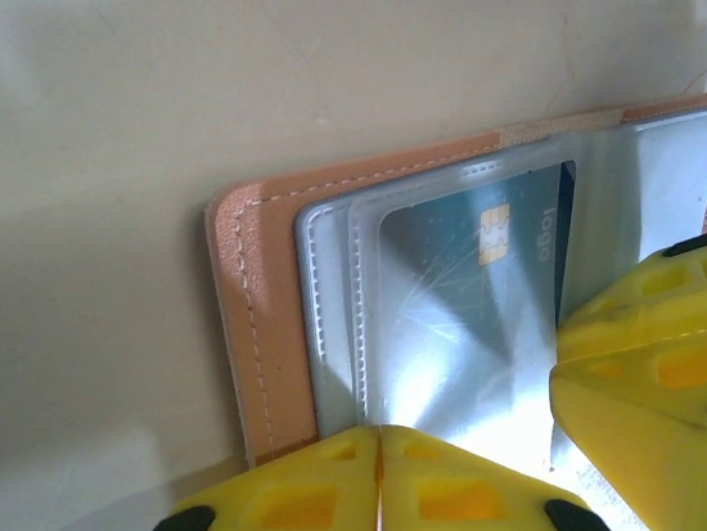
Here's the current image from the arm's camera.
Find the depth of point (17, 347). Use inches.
2.5
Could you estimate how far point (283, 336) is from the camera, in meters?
0.079
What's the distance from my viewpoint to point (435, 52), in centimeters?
8.7
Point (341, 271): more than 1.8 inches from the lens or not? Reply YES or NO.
YES
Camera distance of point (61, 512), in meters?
0.074
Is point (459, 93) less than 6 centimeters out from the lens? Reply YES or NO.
NO
